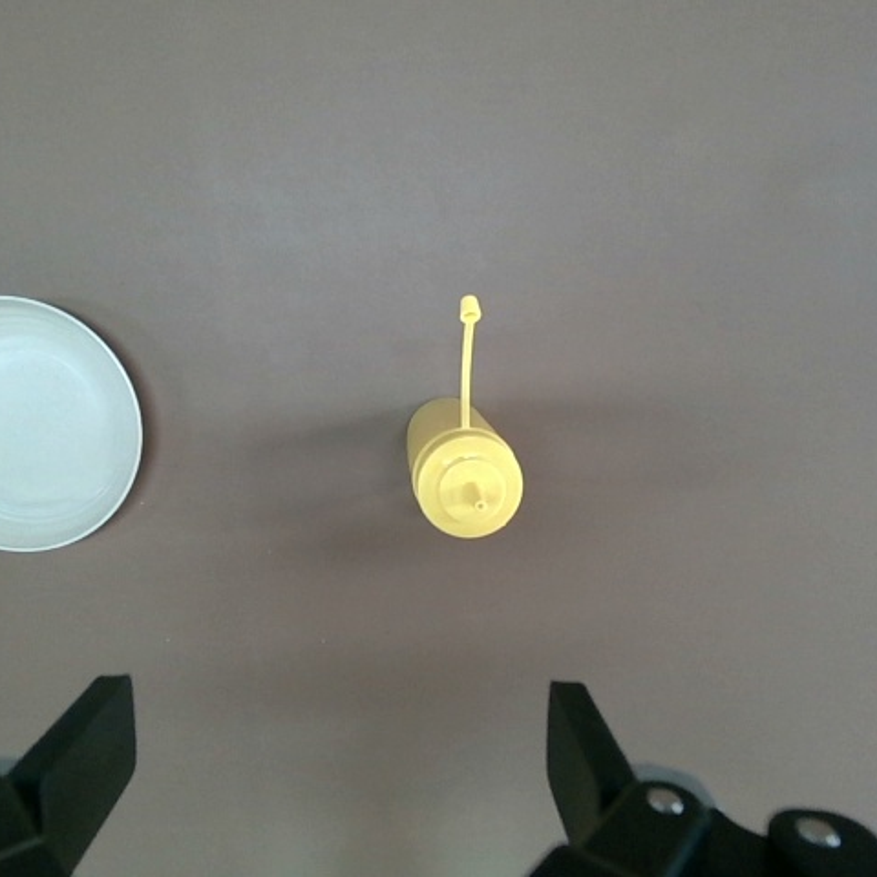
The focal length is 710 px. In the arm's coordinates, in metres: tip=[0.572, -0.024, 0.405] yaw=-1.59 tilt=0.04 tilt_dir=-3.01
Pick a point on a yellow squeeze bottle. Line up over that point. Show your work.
Yellow squeeze bottle: at (464, 472)
Going straight down, the gripper lands at: (371, 434)
Error right in the image ≈ 0.055 m
Error up in the image ≈ 0.004 m
Image right, in the arm's axes = (cos(yaw), sin(yaw)) = (cos(-1.59), sin(-1.59)) = (-0.019, -1.000)
Image up, in the arm's axes = (-sin(yaw), cos(yaw)) = (1.000, -0.019)
Move = error right · image right + error up · image up = 0.055 · (-0.019, -1.000) + 0.004 · (1.000, -0.019) = (0.003, -0.055) m
Target = tip + move = (0.572, -0.024) + (0.003, -0.055) = (0.575, -0.079) m
Length of the move = √(0.003² + (-0.055)²) = 0.055 m
Already lined up (within 0.02 m)? 0.055 ≥ 0.02, so no
